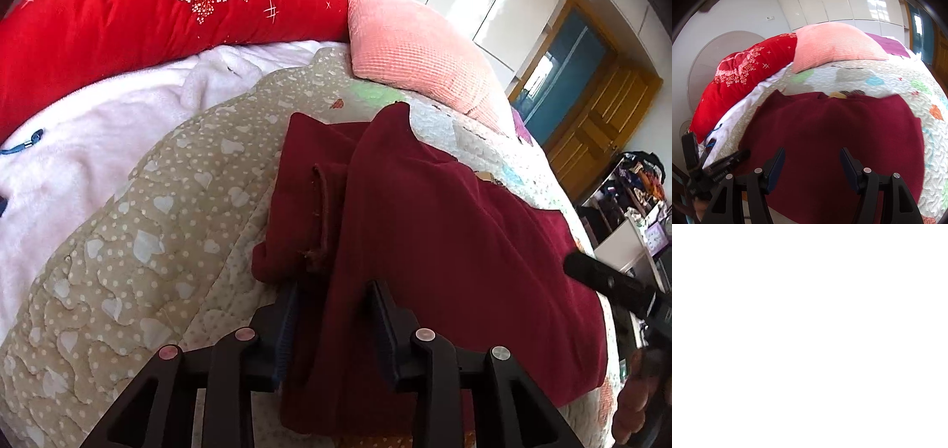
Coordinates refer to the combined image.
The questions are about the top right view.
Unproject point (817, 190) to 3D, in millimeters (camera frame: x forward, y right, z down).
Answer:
(126, 9, 96)

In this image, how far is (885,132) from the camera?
0.156 metres

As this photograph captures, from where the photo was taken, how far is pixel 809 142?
0.561ft

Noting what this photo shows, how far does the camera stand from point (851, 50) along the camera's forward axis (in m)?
0.317

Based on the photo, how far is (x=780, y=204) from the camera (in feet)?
0.407

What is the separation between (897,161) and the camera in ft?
0.388

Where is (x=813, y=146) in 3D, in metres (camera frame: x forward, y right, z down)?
(0.166, 0.005, 0.038)

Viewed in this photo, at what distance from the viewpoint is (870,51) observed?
300 mm

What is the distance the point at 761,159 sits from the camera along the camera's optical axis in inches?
6.95

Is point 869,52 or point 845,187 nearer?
point 845,187

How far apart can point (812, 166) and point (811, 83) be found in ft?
0.848

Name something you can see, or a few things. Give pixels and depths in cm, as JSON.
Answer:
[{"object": "garment", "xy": [827, 134], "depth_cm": 17.1}]

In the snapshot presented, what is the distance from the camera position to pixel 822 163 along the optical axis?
0.147 metres

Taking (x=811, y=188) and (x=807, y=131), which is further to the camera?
(x=807, y=131)

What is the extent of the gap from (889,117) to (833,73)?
23.1 centimetres

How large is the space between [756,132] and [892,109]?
300mm

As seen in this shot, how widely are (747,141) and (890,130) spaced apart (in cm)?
30.0

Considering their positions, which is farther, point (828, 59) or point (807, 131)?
point (828, 59)
